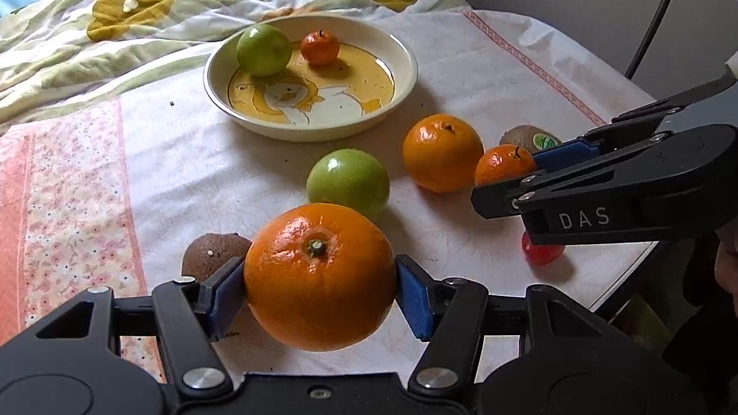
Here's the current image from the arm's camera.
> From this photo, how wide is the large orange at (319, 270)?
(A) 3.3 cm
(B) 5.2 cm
B
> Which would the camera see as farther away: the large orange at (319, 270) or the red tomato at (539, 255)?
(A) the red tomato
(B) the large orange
A
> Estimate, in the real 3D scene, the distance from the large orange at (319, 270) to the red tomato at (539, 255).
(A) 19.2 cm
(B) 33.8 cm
A
